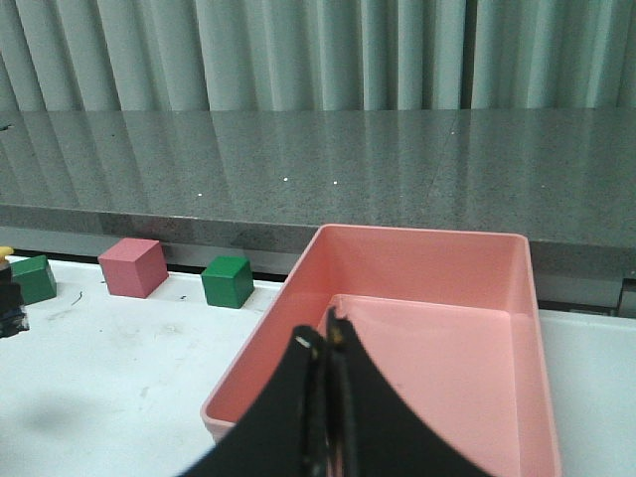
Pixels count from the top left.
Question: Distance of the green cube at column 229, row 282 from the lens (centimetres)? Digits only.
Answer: 62.6

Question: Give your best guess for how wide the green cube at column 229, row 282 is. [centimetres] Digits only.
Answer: 6.6

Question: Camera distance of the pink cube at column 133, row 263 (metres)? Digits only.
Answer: 0.661

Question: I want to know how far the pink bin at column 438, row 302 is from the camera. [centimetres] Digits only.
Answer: 60.6

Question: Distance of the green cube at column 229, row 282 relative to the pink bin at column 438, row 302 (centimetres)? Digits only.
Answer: 26.4

